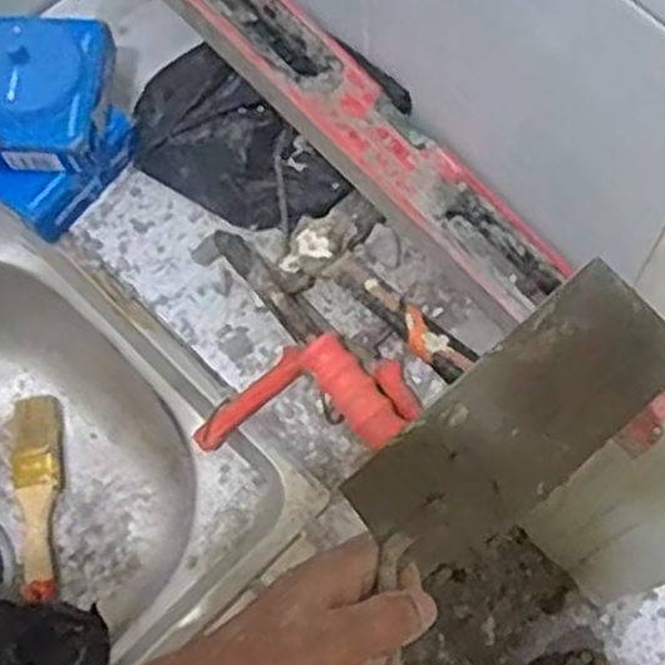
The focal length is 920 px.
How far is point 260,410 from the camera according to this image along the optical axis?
645 millimetres

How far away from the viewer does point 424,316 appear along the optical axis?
2.091ft

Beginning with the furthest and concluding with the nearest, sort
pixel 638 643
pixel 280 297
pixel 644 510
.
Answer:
pixel 638 643
pixel 644 510
pixel 280 297

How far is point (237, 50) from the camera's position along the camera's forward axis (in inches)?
26.87

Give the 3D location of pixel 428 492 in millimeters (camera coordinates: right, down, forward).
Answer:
(48, 80, 454)

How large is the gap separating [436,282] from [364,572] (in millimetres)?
282

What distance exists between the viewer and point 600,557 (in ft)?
3.825

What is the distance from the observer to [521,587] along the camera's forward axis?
1.415 metres

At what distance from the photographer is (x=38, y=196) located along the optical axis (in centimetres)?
67.9

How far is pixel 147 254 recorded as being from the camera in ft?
2.289

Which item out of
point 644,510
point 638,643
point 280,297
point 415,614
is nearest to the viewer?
point 415,614

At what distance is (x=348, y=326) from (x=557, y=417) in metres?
0.246

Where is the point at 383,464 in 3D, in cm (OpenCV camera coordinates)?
(2.5, 6.4, 44.1)

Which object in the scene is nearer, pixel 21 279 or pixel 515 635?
pixel 21 279

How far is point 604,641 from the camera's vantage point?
136.2 cm

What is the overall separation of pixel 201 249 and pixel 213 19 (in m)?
0.163

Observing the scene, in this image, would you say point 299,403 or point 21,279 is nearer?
point 299,403

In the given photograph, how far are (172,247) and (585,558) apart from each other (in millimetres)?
784

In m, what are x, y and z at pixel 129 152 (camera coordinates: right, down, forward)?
(-0.152, -0.135, 0.722)

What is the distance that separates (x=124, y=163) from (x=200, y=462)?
240mm

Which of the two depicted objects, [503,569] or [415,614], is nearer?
[415,614]

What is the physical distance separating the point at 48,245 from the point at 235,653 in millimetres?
392

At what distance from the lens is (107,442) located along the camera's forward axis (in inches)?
30.50
